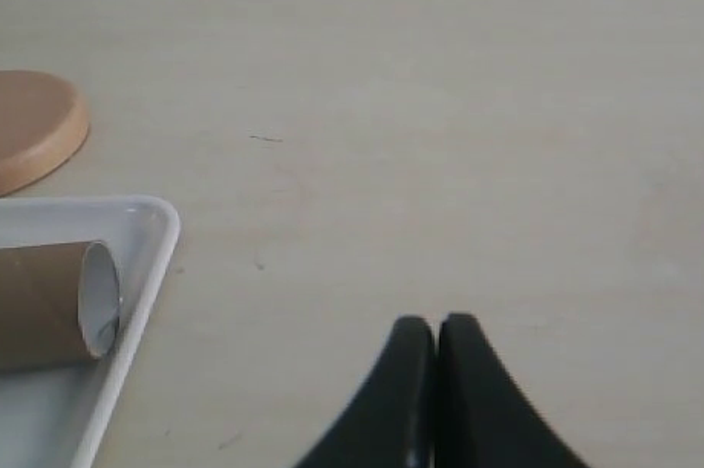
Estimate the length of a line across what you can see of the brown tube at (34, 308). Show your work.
Real size ≈ 5.0 cm
Opposite edges: (29, 246), (40, 366)
Size in pixels = √((40 - 29)² + (366 - 246)²) = 121 px
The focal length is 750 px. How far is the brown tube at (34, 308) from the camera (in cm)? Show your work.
Depth = focal length · real size / size in pixels = 750 · 5.0 / 121 = 31.0 cm
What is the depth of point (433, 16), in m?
0.623
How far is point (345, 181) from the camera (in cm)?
44.3
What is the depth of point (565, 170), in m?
0.447
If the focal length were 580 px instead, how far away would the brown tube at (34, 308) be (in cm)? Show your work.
Depth = focal length · real size / size in pixels = 580 · 5.0 / 121 = 24.0 cm
